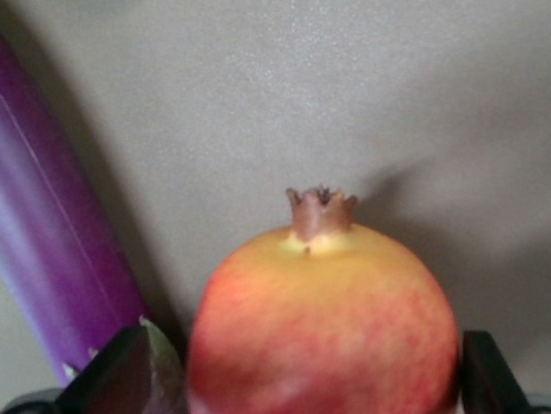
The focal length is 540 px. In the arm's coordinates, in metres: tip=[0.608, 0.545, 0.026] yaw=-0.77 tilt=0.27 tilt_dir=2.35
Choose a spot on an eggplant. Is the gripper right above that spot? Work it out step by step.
Eggplant: pixel (4, 184)
Where the gripper would land: (310, 341)
Offset right in the image ≈ -0.102 m
Offset up in the image ≈ 0.046 m
Image right, in the arm's axes = (cos(yaw), sin(yaw)) = (cos(-0.77), sin(-0.77)) = (0.718, -0.696)
Image up, in the arm's axes = (-sin(yaw), cos(yaw)) = (0.696, 0.718)
Move = offset right · image right + offset up · image up = -0.102 · (0.718, -0.696) + 0.046 · (0.696, 0.718) = (-0.041, 0.104) m
Goal = tip + move = (0.608, 0.545) + (-0.041, 0.104) = (0.567, 0.649) m
Distance to move = √((-0.041)² + 0.104²) = 0.112 m
Lined up (within 0.02 m)? 0.112 ≥ 0.02, so no
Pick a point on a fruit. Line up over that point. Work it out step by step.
Fruit: pixel (313, 359)
Where the gripper would land: (310, 341)
Offset right in the image ≈ 0.014 m
Offset up in the image ≈ 0.015 m (measured parallel to the ground, though from here the point appears below the landing spot)
Image right, in the arm's axes = (cos(yaw), sin(yaw)) = (cos(-0.77), sin(-0.77)) = (0.718, -0.696)
Image up, in the arm's axes = (-sin(yaw), cos(yaw)) = (0.696, 0.718)
Move = offset right · image right + offset up · image up = 0.014 · (0.718, -0.696) + 0.015 · (0.696, 0.718) = (0.020, 0.001) m
Goal = tip + move = (0.608, 0.545) + (0.020, 0.001) = (0.628, 0.546) m
Distance to move = √(0.020² + 0.001²) = 0.02002 m
Lined up already (within 0.02 m)? 0.02002 ≥ 0.02, so no
